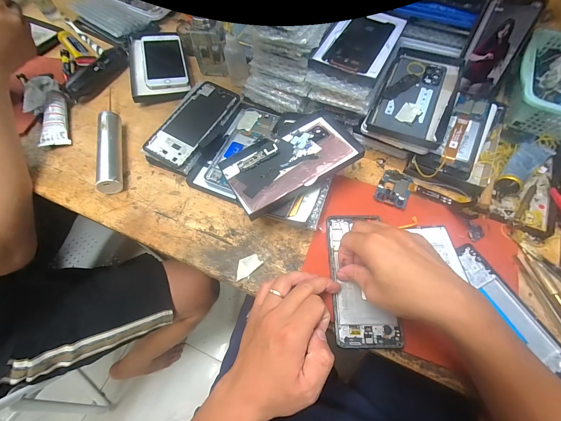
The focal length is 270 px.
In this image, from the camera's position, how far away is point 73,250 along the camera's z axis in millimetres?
656

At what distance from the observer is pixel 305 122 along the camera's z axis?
39.5 cm

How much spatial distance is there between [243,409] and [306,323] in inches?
3.80

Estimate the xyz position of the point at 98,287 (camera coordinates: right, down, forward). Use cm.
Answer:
(-36.3, 15.5, 53.2)

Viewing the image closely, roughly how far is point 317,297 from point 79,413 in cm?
100.7

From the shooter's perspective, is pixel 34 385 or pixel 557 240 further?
pixel 34 385

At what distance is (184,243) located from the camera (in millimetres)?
362

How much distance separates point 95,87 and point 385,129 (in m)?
0.50

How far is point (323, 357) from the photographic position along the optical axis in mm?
246

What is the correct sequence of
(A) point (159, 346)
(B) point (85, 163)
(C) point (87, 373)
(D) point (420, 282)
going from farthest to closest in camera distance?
(C) point (87, 373)
(A) point (159, 346)
(B) point (85, 163)
(D) point (420, 282)

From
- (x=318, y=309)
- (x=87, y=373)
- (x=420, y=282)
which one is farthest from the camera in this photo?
(x=87, y=373)

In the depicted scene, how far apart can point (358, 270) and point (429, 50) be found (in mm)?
375

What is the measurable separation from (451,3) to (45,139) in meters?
0.65

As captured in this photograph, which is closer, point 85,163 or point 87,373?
point 85,163

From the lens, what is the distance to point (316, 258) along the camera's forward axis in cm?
34.6

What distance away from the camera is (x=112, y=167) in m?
0.39

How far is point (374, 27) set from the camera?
40.3 centimetres

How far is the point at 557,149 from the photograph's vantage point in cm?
39.9

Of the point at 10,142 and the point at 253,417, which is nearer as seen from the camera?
the point at 253,417

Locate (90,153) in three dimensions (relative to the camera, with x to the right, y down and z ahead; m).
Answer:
(-0.306, -0.092, 0.428)

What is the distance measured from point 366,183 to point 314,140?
102 millimetres

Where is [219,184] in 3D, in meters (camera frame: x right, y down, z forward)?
(-0.089, -0.038, 0.389)

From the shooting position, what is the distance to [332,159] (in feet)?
1.17
